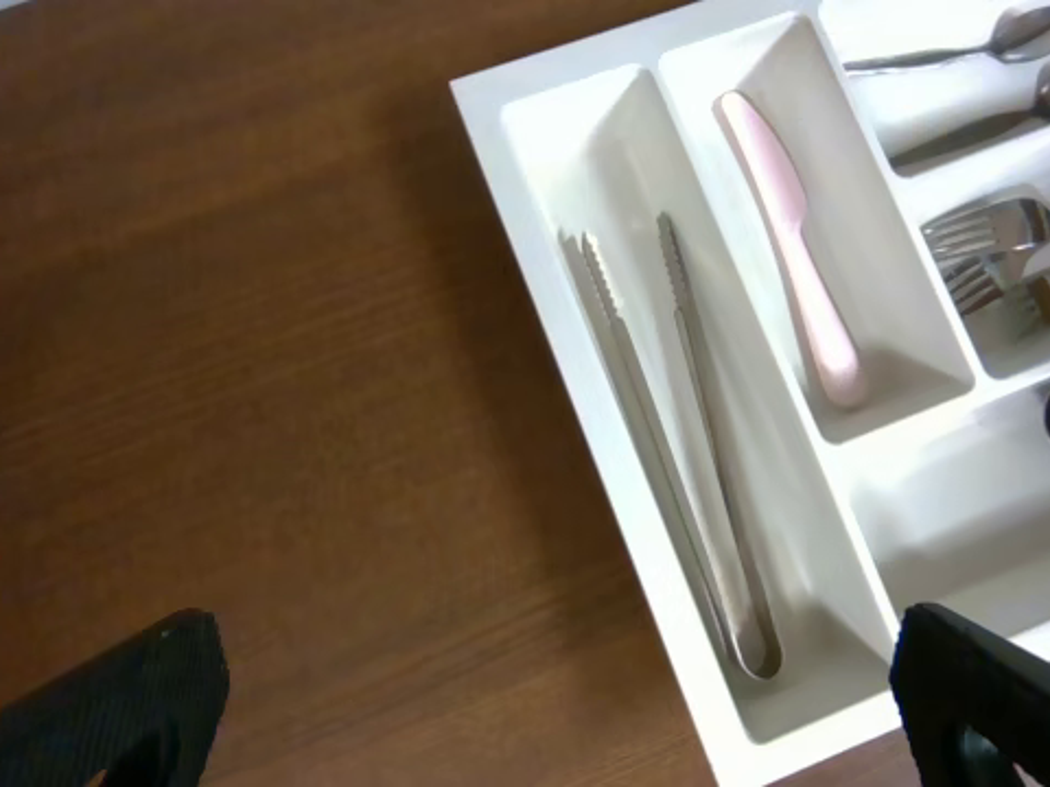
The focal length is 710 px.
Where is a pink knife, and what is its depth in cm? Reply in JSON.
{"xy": [768, 167], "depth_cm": 37.2}
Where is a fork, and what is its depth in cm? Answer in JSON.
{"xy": [1011, 226], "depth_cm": 36.5}
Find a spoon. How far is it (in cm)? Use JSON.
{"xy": [1031, 33], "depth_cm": 38.4}
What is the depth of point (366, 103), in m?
0.378
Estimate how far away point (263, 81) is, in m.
0.378
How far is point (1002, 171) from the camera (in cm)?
35.1
